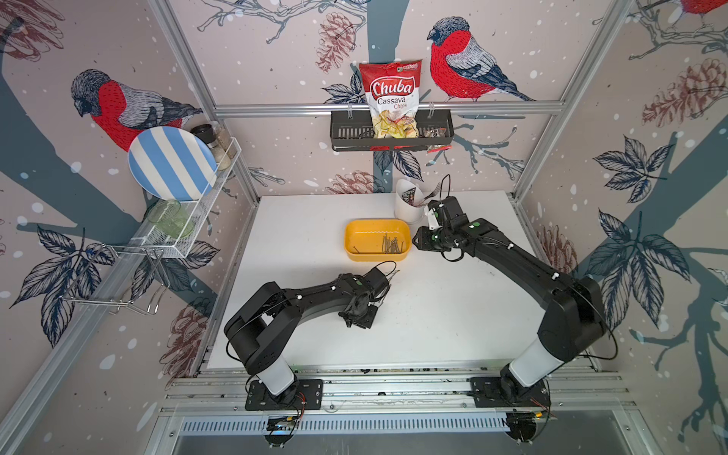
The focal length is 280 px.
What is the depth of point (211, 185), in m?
0.803
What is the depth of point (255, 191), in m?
1.244
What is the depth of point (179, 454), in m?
0.691
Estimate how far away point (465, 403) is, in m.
0.737
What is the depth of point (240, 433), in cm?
70.7
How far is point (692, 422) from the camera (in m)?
0.602
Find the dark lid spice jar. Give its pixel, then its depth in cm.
(206, 132), 80.9 cm
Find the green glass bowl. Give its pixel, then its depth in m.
(169, 218), 0.684 m
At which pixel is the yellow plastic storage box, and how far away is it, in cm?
(366, 240), 107.9 cm
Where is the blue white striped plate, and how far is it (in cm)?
(170, 163), 73.3 cm
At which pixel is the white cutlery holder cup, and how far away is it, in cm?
(409, 207), 102.6 cm
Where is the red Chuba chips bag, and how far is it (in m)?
(392, 87), 0.813 m
